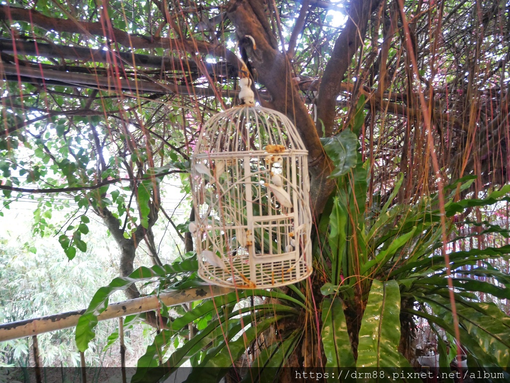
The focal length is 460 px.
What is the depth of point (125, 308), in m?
1.196
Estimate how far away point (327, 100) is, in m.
1.303
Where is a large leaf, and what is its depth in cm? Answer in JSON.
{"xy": [117, 286], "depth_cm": 116.8}
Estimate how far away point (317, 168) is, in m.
1.287
